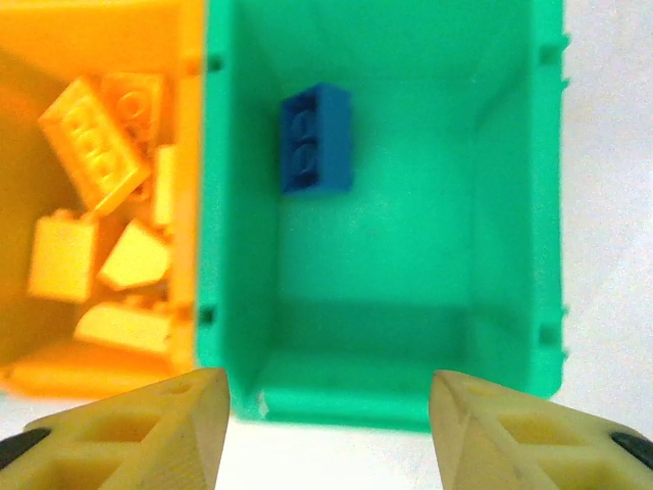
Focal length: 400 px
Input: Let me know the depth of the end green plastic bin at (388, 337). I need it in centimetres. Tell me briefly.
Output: Estimated at 21 centimeters.
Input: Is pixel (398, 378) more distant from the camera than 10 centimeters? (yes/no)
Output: Yes
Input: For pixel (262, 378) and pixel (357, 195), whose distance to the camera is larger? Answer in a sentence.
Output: That's pixel (357, 195).
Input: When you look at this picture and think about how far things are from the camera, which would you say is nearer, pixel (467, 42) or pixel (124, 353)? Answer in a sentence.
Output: Pixel (467, 42) is in front.
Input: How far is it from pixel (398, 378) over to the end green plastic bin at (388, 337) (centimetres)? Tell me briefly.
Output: 3 centimeters
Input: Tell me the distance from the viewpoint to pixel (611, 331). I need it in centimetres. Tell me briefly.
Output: Roughly 19 centimeters.
